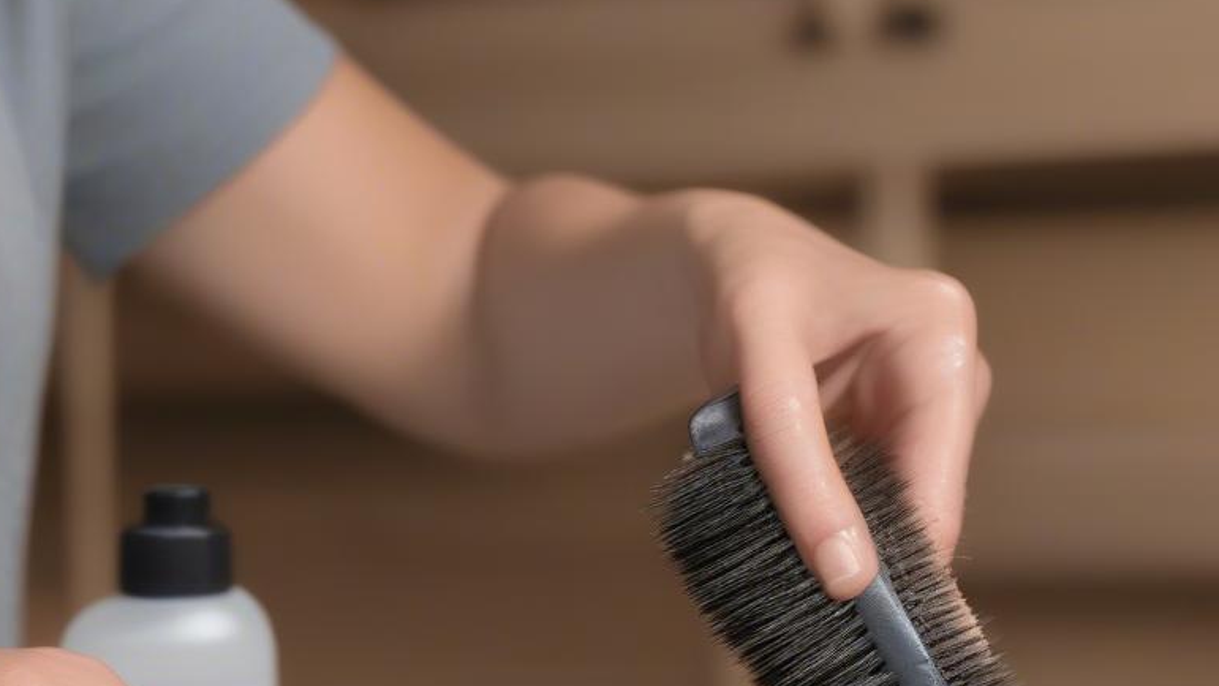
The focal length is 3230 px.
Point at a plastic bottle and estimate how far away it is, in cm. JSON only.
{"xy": [195, 648], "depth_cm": 92.5}
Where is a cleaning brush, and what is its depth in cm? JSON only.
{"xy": [857, 655], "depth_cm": 71.7}
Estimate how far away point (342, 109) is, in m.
1.113
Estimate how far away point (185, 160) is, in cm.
109.3
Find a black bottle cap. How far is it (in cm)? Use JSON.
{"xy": [176, 546], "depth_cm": 91.1}
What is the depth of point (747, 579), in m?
0.740
